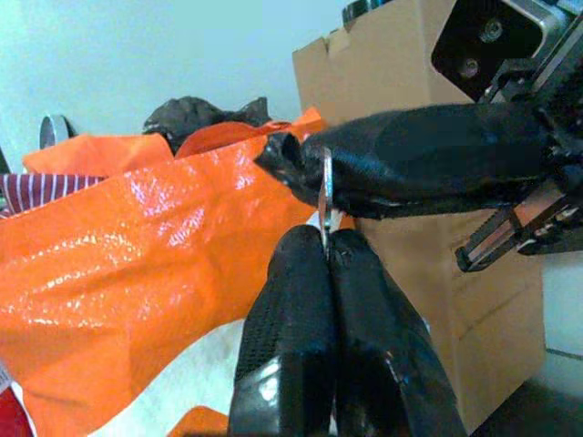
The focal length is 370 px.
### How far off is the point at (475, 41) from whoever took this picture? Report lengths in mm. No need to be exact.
Roughly 140 millimetres.

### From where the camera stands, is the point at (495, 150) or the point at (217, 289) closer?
The point at (495, 150) is nearer the lens.

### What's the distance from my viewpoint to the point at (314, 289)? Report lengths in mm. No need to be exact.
67 millimetres or so.

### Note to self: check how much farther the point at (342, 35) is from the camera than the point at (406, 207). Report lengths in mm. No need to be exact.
By about 236 millimetres.

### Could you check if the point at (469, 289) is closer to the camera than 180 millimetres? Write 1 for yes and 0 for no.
0

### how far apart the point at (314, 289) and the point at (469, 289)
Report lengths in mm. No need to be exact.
That's roughly 349 millimetres.

